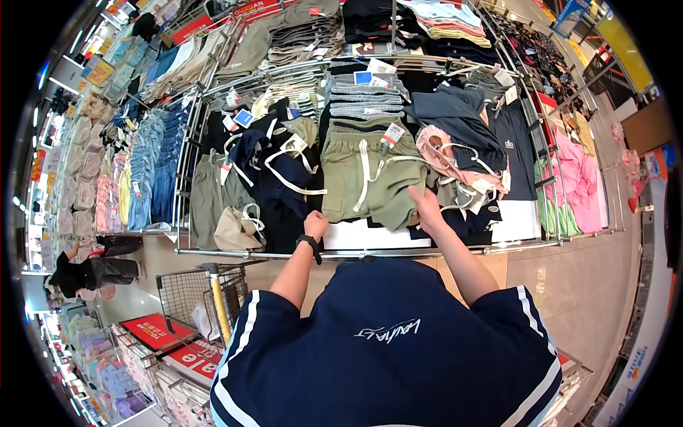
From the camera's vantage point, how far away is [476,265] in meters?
0.403

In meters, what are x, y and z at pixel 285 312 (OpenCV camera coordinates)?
(-0.123, 0.185, 0.383)

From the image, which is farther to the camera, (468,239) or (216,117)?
(216,117)

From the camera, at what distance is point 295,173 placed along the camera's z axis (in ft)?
2.046

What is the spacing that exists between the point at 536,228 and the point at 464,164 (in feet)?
1.609

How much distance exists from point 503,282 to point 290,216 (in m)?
1.617

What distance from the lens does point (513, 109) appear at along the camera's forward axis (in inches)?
26.11

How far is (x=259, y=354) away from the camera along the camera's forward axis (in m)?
0.222

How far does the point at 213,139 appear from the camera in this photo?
78.0 centimetres

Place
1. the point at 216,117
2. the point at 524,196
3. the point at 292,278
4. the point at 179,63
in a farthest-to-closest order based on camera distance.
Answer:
the point at 179,63 > the point at 216,117 > the point at 524,196 > the point at 292,278

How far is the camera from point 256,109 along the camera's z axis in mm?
788

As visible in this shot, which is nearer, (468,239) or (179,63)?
(468,239)

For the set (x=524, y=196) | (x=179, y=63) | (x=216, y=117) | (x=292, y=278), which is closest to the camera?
(x=292, y=278)

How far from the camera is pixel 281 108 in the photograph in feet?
2.385

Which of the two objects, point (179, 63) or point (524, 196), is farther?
point (179, 63)

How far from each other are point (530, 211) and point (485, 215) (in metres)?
0.261

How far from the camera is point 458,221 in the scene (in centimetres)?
68.5

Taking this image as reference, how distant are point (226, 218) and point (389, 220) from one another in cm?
56.7

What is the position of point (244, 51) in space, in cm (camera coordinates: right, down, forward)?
(-56.6, -89.6, 81.8)

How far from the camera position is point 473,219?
26.39 inches

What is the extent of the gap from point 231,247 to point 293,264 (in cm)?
38.5

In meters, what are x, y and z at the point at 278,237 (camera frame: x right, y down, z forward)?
(-0.235, 0.067, 0.697)

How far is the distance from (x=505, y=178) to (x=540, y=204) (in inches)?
11.01
